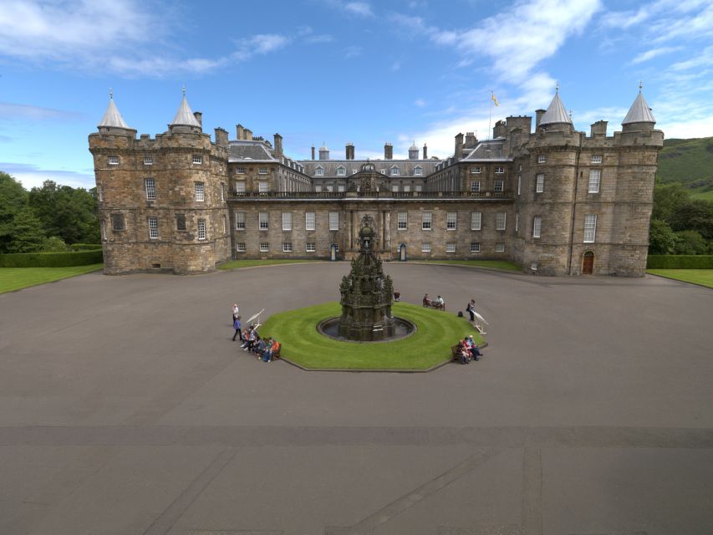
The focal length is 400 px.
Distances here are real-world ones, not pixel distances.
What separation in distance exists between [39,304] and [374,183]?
42.6 meters

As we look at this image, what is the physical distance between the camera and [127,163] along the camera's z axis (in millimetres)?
38500

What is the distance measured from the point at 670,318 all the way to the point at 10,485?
95.9ft

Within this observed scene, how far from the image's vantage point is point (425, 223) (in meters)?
48.2

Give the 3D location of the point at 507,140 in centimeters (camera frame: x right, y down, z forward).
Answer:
(1921, -1608, 5062)

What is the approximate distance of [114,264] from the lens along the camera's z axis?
39938 mm

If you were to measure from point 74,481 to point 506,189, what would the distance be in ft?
165

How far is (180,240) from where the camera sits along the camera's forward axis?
3850 centimetres

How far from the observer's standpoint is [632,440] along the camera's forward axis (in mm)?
10938

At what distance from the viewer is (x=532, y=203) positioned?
39062 millimetres

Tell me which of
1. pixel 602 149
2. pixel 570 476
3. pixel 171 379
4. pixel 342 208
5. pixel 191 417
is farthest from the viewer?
pixel 342 208

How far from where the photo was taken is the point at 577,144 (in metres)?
36.0

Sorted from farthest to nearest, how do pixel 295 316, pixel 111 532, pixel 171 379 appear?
pixel 295 316, pixel 171 379, pixel 111 532

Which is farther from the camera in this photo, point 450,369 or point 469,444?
point 450,369

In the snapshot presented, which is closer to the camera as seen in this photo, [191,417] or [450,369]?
[191,417]

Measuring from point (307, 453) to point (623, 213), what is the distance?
126 ft

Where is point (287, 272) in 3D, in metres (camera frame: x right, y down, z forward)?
(-6.82, 0.53, 39.19)

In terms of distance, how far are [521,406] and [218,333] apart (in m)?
14.4

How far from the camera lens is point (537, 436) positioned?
11141mm

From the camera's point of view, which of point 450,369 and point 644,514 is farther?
point 450,369

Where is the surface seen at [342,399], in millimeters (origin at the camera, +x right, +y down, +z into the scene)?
(-478, 4426, 13406)

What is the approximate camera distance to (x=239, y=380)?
14914 mm

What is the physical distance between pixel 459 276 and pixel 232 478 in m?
30.6
